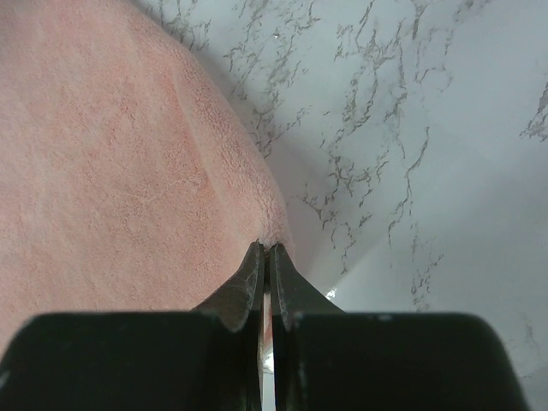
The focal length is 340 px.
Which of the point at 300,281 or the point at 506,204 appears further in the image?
the point at 506,204

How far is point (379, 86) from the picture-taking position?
19.2 centimetres

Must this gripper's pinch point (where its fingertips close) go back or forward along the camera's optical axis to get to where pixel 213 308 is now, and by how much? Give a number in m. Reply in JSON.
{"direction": "back", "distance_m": 0.068}

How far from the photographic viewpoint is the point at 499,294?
18.2 cm

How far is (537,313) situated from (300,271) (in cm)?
13.0

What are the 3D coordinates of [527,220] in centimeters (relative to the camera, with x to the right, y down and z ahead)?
(13.5, 0.8, 17.5)

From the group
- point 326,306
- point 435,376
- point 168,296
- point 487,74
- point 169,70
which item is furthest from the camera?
point 168,296

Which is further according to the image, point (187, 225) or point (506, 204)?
point (187, 225)

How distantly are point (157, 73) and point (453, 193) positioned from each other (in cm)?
19.4

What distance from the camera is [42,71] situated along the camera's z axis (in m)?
0.251

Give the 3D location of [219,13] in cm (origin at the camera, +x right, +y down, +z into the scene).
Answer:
(-3.4, -12.6, 21.7)

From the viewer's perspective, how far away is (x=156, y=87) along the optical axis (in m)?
0.218

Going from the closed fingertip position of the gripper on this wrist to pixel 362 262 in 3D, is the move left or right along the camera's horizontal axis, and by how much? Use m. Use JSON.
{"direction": "right", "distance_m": 0.057}

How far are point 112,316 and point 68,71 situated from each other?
10.64 inches

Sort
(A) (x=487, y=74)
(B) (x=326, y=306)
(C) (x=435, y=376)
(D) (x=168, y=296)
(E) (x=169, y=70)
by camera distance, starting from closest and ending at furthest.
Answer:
(C) (x=435, y=376) → (B) (x=326, y=306) → (A) (x=487, y=74) → (E) (x=169, y=70) → (D) (x=168, y=296)

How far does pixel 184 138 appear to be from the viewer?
215 millimetres

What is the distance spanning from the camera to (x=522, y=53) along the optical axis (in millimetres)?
170

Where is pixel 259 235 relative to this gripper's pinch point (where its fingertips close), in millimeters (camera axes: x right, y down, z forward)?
(-4, -8, 0)

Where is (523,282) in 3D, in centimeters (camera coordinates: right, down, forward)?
(13.5, 4.1, 17.8)

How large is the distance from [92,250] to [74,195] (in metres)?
0.044

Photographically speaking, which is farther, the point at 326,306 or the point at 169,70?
the point at 169,70

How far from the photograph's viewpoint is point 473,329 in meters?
0.034

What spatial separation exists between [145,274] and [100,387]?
0.218 metres

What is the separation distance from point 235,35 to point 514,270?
0.706 ft

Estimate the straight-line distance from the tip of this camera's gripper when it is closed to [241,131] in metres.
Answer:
0.080

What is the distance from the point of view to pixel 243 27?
21.3 centimetres

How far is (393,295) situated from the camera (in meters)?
0.199
